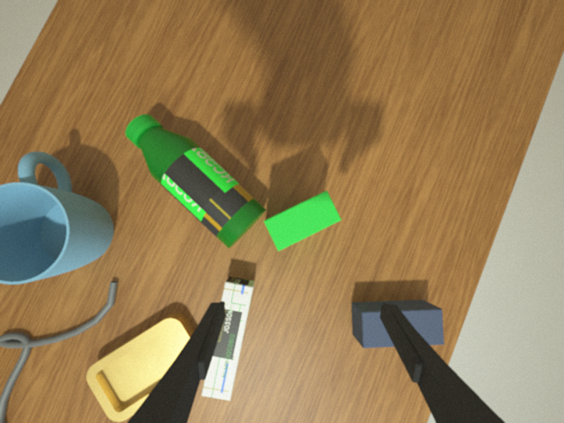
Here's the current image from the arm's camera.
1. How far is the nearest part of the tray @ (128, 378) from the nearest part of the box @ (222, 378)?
7 millimetres
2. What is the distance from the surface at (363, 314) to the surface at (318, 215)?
112 millimetres
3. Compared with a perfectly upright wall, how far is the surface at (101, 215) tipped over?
8°
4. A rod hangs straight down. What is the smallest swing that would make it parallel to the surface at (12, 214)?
3°
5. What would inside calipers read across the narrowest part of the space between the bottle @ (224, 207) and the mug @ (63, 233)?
58 millimetres
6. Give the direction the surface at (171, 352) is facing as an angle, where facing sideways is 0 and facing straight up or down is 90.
90°
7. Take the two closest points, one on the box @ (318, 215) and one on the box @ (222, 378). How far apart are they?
42 millimetres
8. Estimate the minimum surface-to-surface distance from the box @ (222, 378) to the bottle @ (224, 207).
30 millimetres
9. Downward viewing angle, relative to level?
85°
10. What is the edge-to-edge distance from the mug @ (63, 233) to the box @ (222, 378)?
117 millimetres
